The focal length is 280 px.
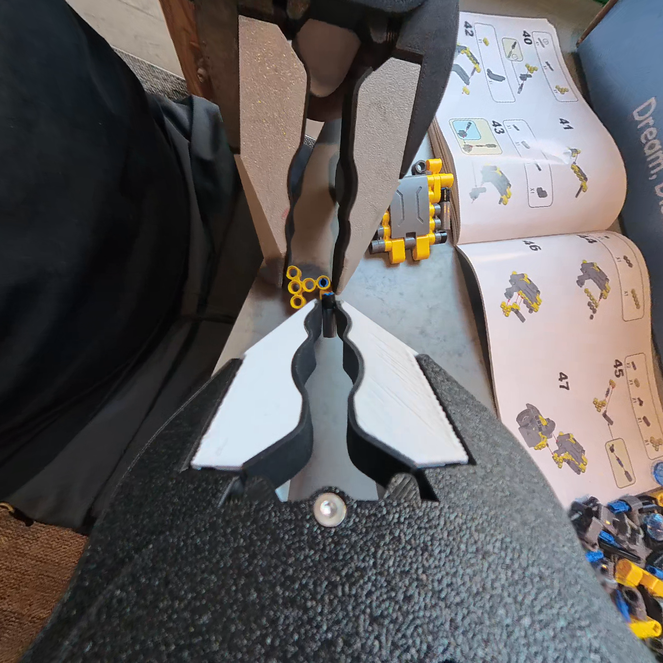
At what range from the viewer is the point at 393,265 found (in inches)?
7.00

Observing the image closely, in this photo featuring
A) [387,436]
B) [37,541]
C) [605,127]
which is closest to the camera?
[387,436]

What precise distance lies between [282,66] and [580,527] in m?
0.281

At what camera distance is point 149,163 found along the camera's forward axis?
0.188 metres

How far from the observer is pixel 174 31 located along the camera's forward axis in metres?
0.674

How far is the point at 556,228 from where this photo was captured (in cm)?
19.6

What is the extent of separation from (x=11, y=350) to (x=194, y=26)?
2.965ft

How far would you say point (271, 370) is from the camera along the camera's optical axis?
90 millimetres

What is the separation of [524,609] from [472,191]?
0.659 feet

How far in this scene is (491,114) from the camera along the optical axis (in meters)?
0.199

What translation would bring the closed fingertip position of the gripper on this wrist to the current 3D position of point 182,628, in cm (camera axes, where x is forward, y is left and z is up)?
(-11.4, 2.0, -5.5)

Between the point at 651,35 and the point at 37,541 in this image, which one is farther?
the point at 37,541

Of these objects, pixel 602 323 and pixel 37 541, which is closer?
pixel 602 323

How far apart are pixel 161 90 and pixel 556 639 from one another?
131.7 centimetres

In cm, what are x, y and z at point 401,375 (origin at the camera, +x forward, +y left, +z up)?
(8.9, -2.2, -1.4)

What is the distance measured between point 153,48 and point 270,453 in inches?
54.97

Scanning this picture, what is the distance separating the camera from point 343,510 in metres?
0.052

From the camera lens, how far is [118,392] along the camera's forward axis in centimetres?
21.1

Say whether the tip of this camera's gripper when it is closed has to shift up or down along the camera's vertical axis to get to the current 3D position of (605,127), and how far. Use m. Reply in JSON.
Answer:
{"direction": "up", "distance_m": 0.143}

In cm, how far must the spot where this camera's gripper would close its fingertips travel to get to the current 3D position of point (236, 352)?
5.8

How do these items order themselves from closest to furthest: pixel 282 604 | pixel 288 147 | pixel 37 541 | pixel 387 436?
1. pixel 282 604
2. pixel 387 436
3. pixel 288 147
4. pixel 37 541

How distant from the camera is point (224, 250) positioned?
0.856ft

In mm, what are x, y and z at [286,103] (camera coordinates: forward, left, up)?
(108, 17, 88)

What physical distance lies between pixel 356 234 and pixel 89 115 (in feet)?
0.517

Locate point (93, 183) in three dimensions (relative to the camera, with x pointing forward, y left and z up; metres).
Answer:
(0.151, 0.129, 0.080)

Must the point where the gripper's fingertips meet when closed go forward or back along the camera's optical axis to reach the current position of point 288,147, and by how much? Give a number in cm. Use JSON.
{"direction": "back", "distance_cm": 3.8}

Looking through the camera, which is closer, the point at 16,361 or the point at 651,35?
the point at 16,361
